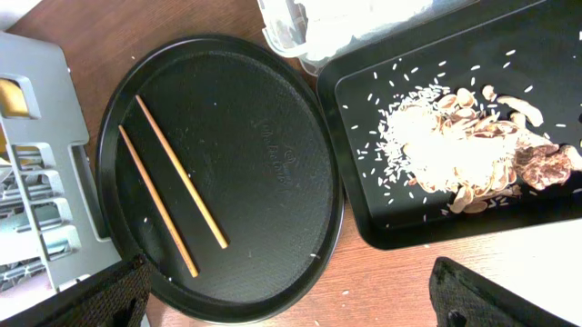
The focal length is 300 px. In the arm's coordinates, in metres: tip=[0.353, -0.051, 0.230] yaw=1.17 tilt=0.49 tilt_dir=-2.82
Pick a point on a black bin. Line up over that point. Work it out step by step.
Black bin: at (546, 218)
Going straight down, the gripper lands at: (363, 181)
Offset right in the image ≈ 0.151 m
Offset up in the image ≈ -0.021 m
Image right, in the arm's axes = (cos(yaw), sin(yaw)) = (cos(1.17), sin(1.17)) = (0.390, 0.921)
Image up, in the arm's axes = (-sin(yaw), cos(yaw)) = (-0.921, 0.390)
Move = offset right * image right + offset up * image up = 0.151 * (0.390, 0.921) + (-0.021) * (-0.921, 0.390) = (0.078, 0.131) m
New position = tip + move = (0.353, -0.051) + (0.078, 0.131) = (0.431, 0.080) m
Length of the move = sqrt(0.078^2 + 0.131^2) = 0.152 m
Lined up before the move (within 0.02 m)? 0.152 >= 0.02, so no
